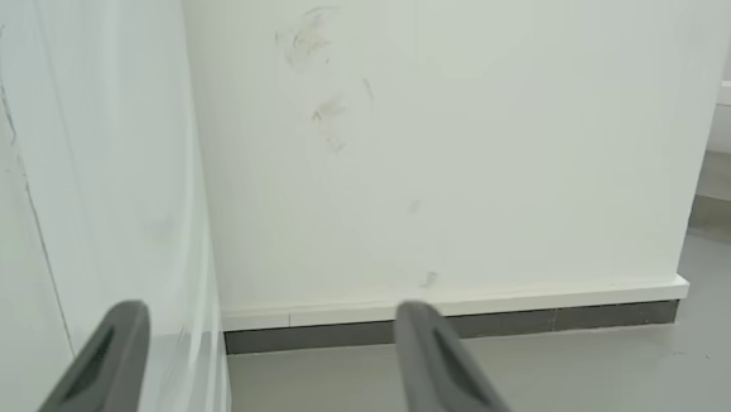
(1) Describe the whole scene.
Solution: A white wall with several brownish smudges stands above a smooth grey floor, with a white ledge and a dark grey strip along its base. A shiny white surface runs along the left side. Two grey gripper fingers reach in from the bottom of the view.
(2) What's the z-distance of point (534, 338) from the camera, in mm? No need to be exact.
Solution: Somewhere near 1000 mm.
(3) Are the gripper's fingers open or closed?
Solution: The gripper's fingers are open.
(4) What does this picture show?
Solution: It shows two grey gripper fingers in front of a scuffed white wall that meets a grey floor, with a glossy white surface on the left.
